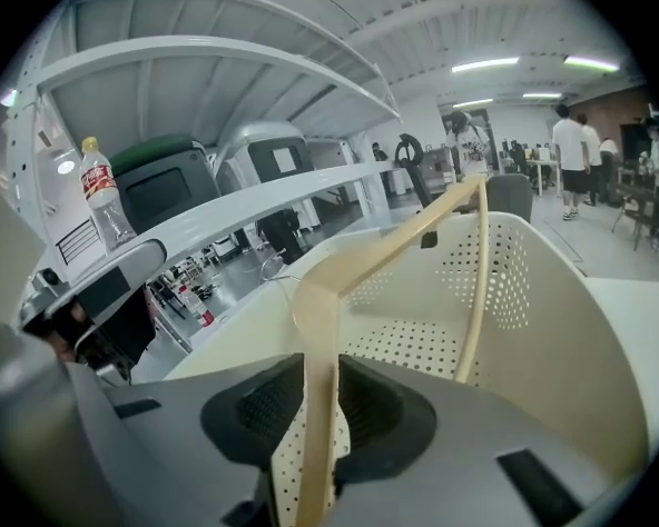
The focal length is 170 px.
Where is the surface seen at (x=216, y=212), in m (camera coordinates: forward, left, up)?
(0.224, 0.172, 0.079)

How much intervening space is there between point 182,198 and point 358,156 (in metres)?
1.732

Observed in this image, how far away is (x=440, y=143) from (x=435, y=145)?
0.389 feet

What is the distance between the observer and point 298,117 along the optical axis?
0.742 m

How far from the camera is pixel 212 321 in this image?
0.591m

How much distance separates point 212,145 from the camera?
64.3cm

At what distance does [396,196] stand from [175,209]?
5.024 m

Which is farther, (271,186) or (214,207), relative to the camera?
(271,186)

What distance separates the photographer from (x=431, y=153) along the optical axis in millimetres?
3552

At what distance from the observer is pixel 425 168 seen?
380.4 centimetres

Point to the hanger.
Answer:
[394, 247]

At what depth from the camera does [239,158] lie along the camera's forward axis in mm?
402

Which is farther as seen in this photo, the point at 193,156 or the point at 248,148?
the point at 248,148

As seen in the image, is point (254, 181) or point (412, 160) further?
point (412, 160)

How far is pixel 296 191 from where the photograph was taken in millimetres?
342

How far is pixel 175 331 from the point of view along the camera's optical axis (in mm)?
530

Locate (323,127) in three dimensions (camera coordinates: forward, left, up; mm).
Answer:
(1008, 38, 960)

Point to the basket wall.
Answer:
[549,318]

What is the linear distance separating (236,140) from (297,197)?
0.301m
